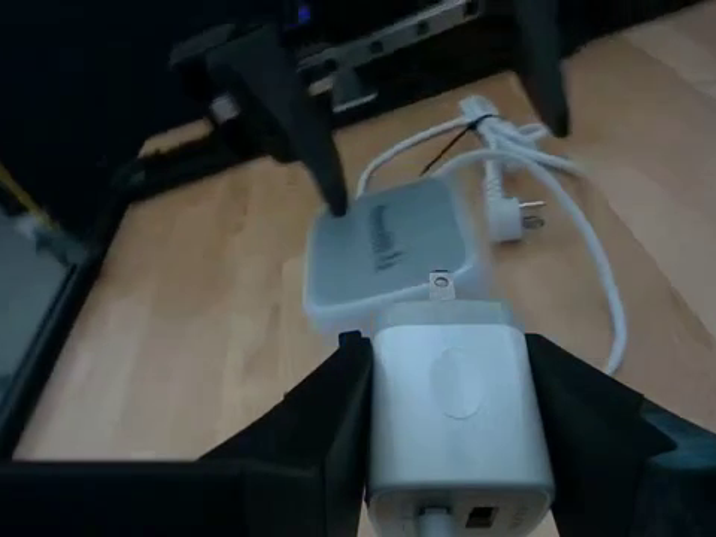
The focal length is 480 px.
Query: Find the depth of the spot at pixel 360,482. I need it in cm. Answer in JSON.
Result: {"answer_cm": 8.2}
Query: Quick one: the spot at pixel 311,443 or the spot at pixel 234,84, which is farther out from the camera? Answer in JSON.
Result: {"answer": "spot at pixel 234,84"}
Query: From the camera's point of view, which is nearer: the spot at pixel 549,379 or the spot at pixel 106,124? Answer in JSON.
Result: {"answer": "spot at pixel 549,379"}
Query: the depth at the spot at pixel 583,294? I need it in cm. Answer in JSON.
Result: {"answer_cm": 30.3}
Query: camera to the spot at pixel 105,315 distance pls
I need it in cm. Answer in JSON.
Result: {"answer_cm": 47.0}
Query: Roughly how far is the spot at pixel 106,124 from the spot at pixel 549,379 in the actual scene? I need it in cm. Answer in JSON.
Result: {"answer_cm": 133.1}
